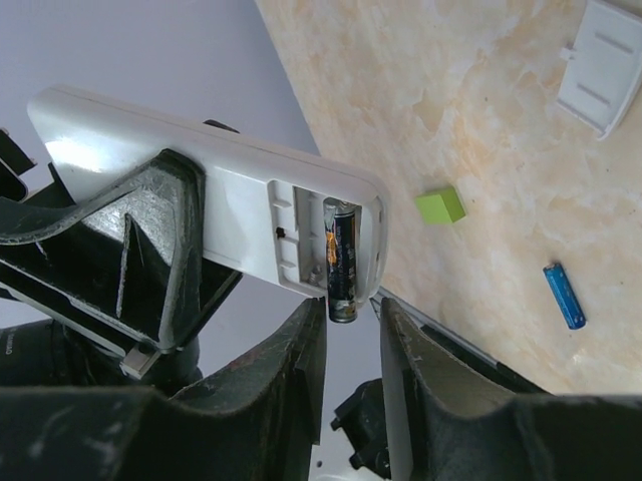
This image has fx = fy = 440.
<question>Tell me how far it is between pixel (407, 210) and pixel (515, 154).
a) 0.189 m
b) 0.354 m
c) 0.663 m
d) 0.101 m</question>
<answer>a</answer>
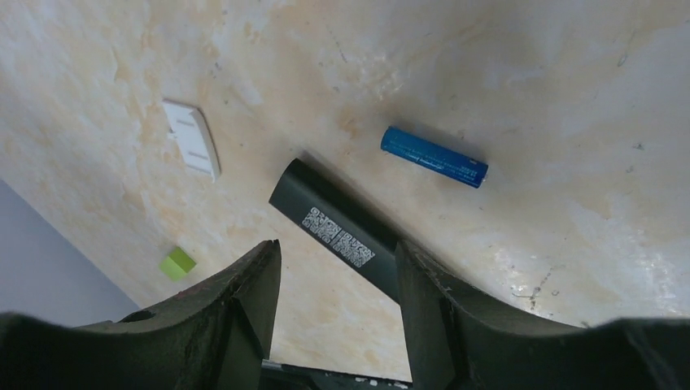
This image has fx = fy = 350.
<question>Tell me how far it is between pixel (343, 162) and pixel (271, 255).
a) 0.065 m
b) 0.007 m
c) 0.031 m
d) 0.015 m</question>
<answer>a</answer>
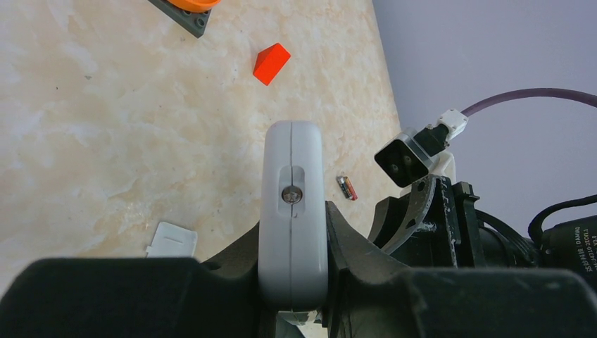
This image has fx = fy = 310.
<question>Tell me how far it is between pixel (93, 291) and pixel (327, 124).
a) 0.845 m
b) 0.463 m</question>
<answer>b</answer>
